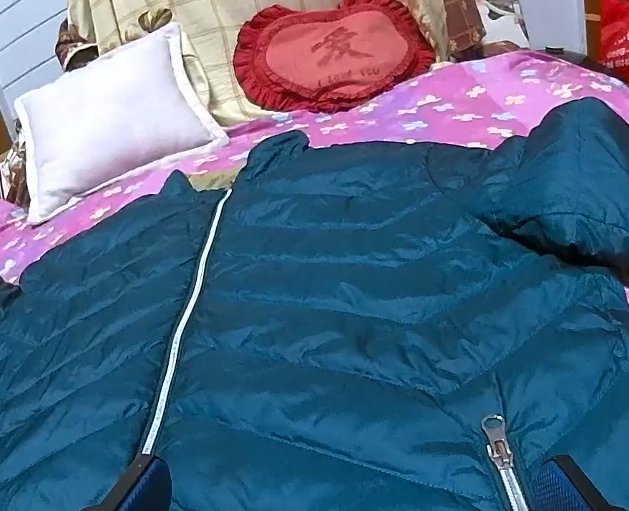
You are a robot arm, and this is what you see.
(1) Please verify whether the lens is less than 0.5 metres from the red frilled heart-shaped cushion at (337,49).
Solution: No
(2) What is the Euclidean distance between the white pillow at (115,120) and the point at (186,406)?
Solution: 0.762 metres
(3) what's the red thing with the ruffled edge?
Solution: it's a heart-shaped cushion.
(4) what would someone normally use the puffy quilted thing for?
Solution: it's worn to keep warm in cold weather.
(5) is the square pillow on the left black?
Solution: no, it's white
